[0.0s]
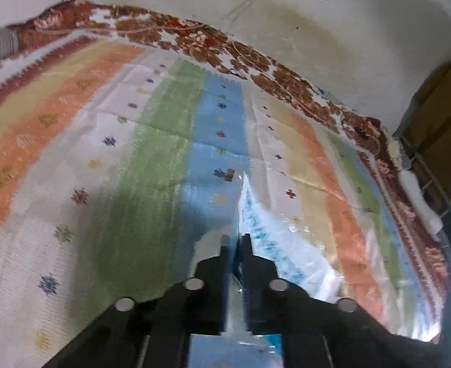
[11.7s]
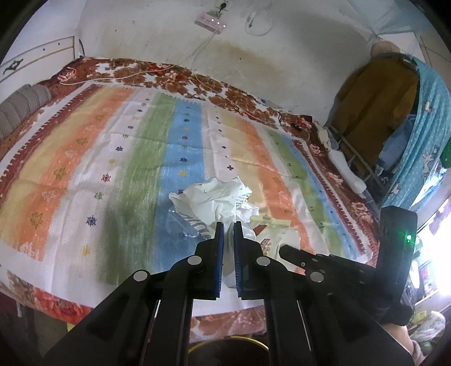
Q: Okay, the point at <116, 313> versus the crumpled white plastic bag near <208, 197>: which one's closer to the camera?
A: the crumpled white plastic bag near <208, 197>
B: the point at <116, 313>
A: B: the point at <116, 313>
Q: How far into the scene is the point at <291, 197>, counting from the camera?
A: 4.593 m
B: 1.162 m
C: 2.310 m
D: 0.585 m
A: D: 0.585 m
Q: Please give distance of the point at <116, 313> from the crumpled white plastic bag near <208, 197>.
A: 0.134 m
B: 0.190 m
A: A: 0.134 m
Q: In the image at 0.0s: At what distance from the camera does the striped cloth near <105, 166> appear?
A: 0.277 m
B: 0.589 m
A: A: 0.277 m
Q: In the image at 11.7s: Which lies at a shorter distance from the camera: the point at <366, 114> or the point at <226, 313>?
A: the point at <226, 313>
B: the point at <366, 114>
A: A: the point at <226, 313>
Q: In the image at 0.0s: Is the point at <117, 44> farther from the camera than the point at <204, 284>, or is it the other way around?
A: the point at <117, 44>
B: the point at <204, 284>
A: A: the point at <117, 44>
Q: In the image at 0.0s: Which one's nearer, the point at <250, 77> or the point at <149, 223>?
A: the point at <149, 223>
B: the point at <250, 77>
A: A: the point at <149, 223>
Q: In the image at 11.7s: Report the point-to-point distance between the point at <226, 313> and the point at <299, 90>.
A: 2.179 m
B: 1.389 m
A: B: 1.389 m
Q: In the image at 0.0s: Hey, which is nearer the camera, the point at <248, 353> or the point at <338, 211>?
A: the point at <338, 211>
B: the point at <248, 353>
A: B: the point at <248, 353>
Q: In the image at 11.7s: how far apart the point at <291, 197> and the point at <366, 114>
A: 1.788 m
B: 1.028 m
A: B: 1.028 m
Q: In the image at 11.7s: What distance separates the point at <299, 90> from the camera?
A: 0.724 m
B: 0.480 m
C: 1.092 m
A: C: 1.092 m
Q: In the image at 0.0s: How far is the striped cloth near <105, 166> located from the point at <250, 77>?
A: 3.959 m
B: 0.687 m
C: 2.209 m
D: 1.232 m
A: B: 0.687 m
